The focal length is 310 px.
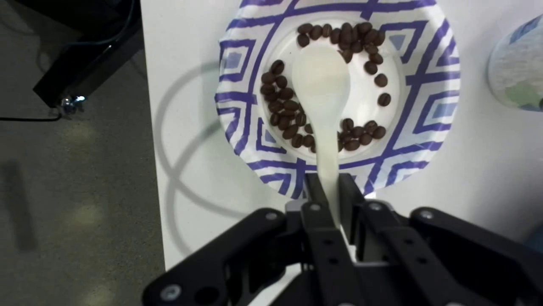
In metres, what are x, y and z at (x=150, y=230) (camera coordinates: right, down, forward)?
(-0.454, 0.276, 1.143)

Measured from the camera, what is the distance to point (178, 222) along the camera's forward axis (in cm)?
23.4

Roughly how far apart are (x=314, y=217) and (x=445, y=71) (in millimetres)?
135

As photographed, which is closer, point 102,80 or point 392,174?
point 392,174

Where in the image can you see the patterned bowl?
(432, 111)

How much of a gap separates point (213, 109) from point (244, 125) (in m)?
0.043

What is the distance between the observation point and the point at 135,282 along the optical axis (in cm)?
117.0

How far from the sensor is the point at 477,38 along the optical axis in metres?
0.222

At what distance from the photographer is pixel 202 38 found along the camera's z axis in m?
0.218

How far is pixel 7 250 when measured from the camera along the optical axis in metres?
1.158

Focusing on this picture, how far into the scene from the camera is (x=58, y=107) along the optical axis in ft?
3.453

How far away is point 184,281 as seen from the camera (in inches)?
3.44

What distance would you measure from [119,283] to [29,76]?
0.804 meters

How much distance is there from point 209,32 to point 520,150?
0.245 m

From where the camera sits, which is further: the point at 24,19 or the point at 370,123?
the point at 24,19

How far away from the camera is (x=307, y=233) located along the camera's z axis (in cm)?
10.3

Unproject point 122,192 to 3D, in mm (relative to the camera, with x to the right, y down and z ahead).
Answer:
(-549, 134, 1129)

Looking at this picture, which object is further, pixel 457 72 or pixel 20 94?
pixel 20 94

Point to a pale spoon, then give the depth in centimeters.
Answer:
[323, 76], 18.0 centimeters
